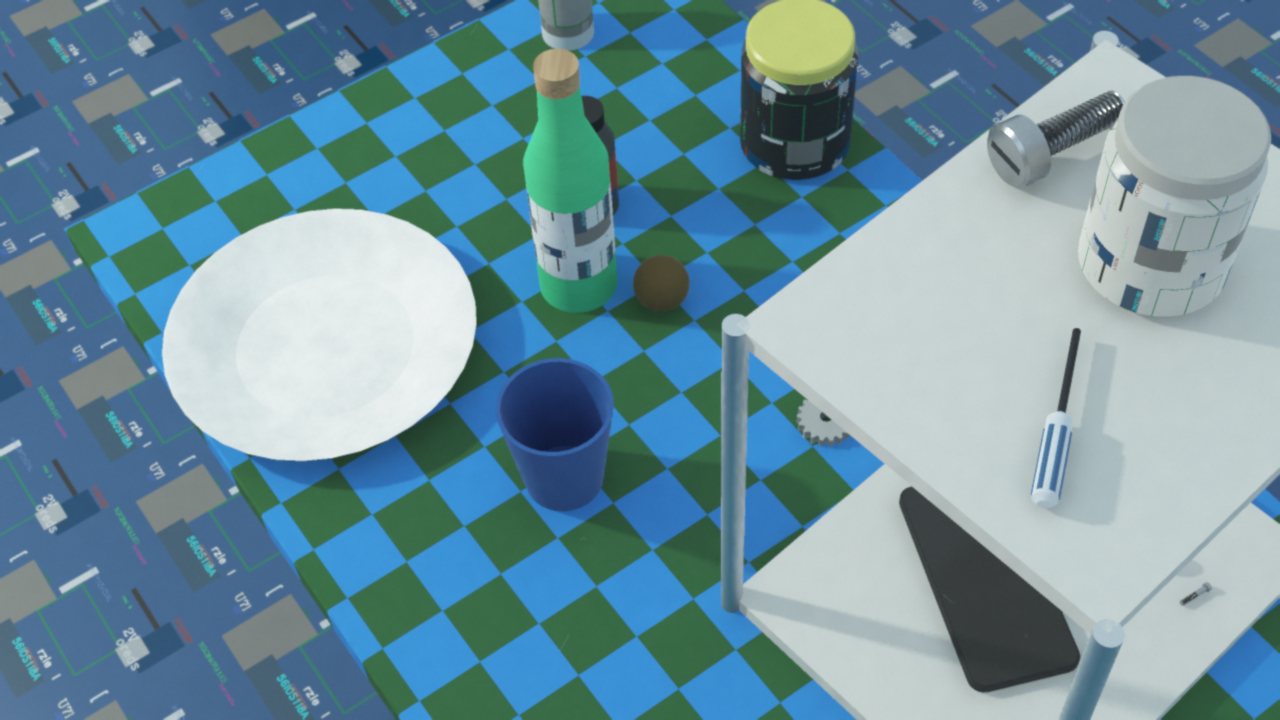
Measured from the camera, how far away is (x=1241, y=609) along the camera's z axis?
44.77 inches

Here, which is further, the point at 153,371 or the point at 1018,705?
the point at 153,371

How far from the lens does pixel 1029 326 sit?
90.8cm

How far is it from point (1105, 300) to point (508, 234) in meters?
0.573

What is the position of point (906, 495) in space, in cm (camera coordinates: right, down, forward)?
(18.3, 9.3, 118.8)

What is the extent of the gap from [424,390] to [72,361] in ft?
3.346

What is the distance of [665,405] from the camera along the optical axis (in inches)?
49.76

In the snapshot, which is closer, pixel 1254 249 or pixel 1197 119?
pixel 1197 119

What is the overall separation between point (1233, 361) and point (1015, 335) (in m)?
0.111

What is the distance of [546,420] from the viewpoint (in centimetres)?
121.9

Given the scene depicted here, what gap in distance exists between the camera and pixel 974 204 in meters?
0.958

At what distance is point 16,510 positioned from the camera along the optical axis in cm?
200.2

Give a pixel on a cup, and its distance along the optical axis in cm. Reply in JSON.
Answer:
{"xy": [557, 423], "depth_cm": 122.4}

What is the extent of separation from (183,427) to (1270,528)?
4.317 ft

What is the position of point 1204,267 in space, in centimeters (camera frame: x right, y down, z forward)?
(28.3, -4.6, 87.1)

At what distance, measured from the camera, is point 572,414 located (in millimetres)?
1216

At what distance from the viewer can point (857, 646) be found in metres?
1.132

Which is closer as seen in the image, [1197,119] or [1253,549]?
[1197,119]
